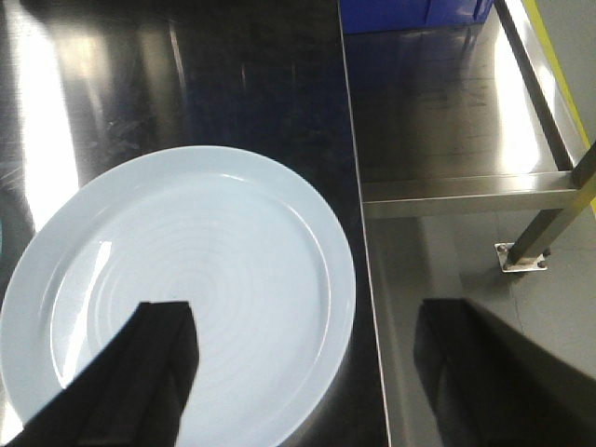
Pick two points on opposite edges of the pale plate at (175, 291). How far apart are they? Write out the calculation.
True size ~ 17.4 cm
Endpoints: (18, 265), (352, 322)
Size in the image = sqrt((352 - 18)**2 + (322 - 265)**2) = 339 px
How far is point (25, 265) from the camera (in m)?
0.244
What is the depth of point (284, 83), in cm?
33.3
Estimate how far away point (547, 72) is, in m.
0.852
